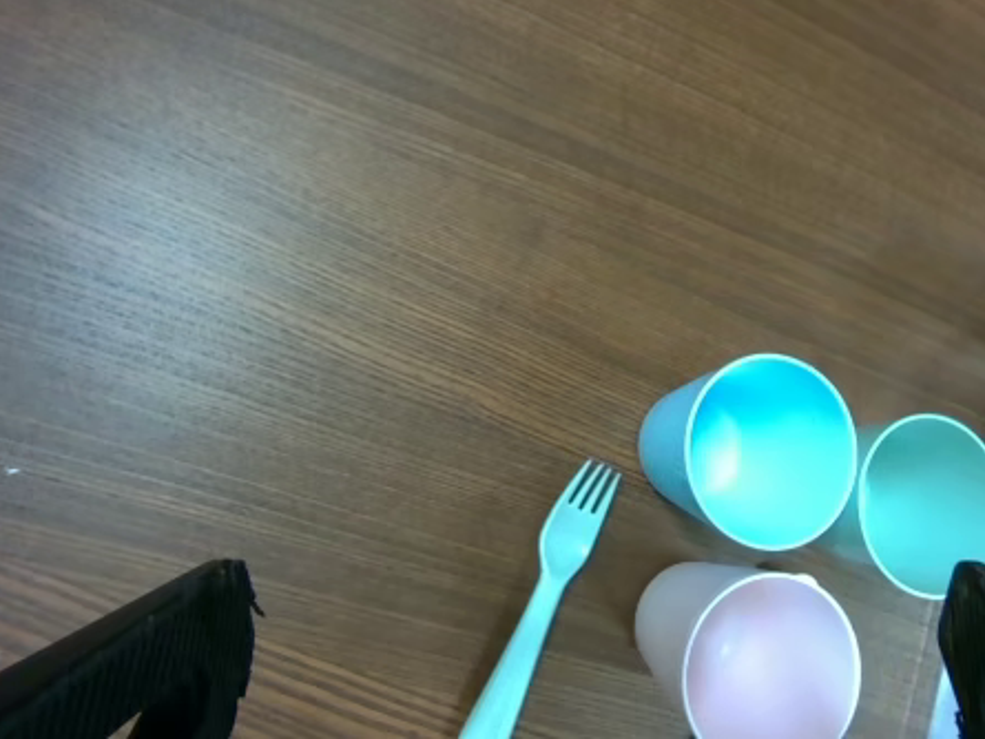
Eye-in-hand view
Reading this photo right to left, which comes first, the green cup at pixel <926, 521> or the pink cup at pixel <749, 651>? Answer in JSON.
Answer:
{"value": "the green cup"}
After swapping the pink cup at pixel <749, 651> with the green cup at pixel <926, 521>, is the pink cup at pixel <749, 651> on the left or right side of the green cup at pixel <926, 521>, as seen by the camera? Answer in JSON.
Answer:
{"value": "right"}
